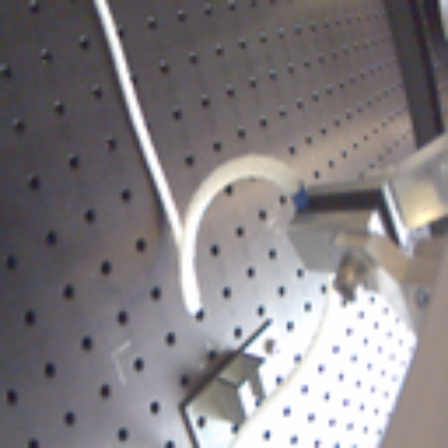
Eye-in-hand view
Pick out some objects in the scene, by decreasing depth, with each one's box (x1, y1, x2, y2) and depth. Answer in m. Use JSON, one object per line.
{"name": "metal bracket", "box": [182, 322, 294, 448], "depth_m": 0.244}
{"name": "white cable", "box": [94, 0, 182, 245], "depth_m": 0.211}

